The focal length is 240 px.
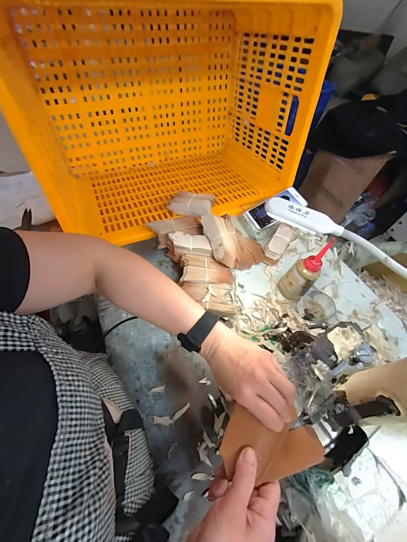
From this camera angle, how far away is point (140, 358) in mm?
466

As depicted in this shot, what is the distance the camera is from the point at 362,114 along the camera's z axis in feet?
4.465

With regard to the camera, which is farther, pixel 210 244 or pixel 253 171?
pixel 253 171

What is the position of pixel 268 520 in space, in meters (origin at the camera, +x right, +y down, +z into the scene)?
(0.063, 0.244, 0.234)

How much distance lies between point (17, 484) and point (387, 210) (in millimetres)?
2257

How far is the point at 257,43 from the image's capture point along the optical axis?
0.643 meters

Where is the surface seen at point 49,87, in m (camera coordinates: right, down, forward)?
(-0.396, -0.473, 0.617)

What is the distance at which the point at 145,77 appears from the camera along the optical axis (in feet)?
2.261

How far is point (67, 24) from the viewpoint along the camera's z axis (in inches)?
21.89

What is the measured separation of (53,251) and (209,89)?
0.779 meters

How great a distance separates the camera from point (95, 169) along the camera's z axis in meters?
0.797

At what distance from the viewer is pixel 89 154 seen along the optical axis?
754 millimetres

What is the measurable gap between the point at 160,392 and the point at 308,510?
10.25 inches

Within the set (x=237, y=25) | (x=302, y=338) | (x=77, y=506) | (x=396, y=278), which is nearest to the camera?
(x=77, y=506)

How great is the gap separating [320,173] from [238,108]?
0.982 metres

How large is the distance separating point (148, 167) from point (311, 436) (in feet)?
2.830

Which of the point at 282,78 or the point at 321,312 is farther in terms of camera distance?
the point at 282,78

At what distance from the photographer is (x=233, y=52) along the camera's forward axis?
0.719 m

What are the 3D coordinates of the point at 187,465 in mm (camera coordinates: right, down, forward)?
(-26, 310, 382)

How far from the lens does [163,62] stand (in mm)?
694

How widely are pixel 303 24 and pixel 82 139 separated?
638 mm

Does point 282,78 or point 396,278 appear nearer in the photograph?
point 282,78

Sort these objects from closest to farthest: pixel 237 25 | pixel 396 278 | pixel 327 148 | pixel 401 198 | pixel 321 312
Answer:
pixel 321 312 < pixel 237 25 < pixel 396 278 < pixel 327 148 < pixel 401 198
